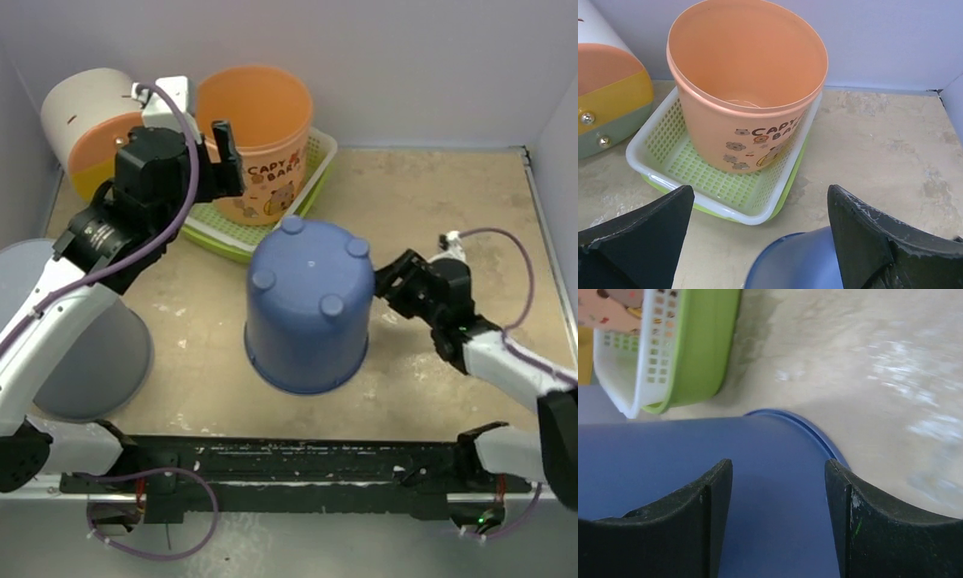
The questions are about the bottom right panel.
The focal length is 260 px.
Is the blue wall @ (642, 464) nearer the camera than point (697, 341), or is it the reverse? Tell me briefly.
The blue wall @ (642, 464), it seems.
Range to point (852, 372)? Tell me briefly.
I'd say 212 millimetres.
Give me the direct distance from point (777, 563) to the blue wall @ (642, 464). Tell me briefly.
About 99 millimetres apart.
what is distance of point (695, 474) to the camera
Tell me briefly.
Its depth is about 164 millimetres.
Compared to point (863, 482), how much farther from the lens is point (777, 563)? Tell me briefly.
That's about 39 millimetres.
Determine whether point (861, 497) is located at a distance greater than 180 millimetres from the camera.
No
Point (705, 564) is how far from the camera? Tell me briefly.
It's roughly 95 millimetres from the lens.
